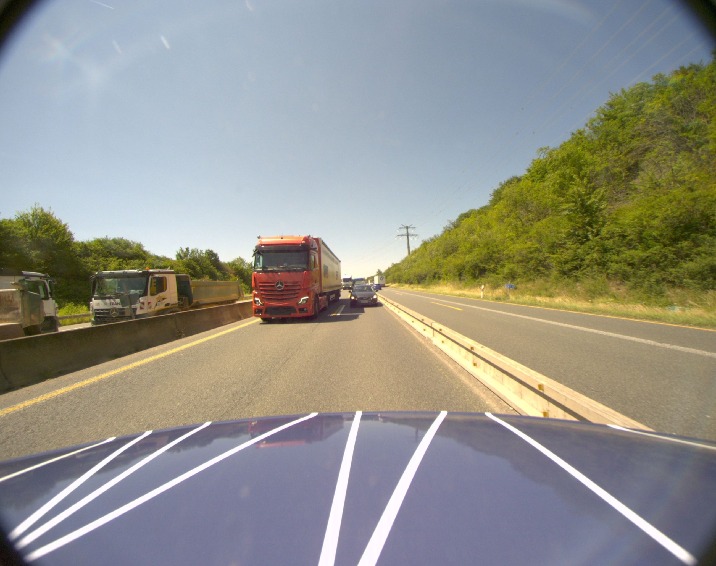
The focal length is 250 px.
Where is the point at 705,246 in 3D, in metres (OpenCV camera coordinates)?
(13.14, -1.51, 9.54)

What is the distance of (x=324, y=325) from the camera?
33.2ft

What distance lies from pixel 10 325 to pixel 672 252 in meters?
23.2

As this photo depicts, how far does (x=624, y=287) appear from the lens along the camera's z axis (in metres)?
12.2

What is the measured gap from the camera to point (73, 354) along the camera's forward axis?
527 centimetres

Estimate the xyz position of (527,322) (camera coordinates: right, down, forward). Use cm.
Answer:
(613, 134, 918)

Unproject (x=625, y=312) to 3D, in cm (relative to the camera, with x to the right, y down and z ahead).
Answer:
(1018, 103, 962)

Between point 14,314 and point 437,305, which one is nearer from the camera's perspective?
point 14,314

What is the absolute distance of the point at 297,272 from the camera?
10174mm

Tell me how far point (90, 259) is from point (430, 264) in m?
48.6

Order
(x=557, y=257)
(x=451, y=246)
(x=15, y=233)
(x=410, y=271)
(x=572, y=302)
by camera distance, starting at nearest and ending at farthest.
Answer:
(x=572, y=302), (x=557, y=257), (x=15, y=233), (x=451, y=246), (x=410, y=271)

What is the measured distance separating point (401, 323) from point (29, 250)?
40.2m

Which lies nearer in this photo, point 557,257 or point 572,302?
point 572,302

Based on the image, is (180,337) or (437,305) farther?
(437,305)

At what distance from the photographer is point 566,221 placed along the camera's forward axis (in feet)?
52.5

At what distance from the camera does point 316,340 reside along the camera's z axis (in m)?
7.66

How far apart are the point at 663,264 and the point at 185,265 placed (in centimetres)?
6033

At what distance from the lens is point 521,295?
17.8m

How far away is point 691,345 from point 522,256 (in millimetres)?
15690

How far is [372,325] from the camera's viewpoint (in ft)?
31.8

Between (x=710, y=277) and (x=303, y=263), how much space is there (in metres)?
15.6

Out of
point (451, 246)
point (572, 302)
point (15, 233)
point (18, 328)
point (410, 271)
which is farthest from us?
point (410, 271)

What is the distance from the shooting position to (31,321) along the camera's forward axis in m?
7.60
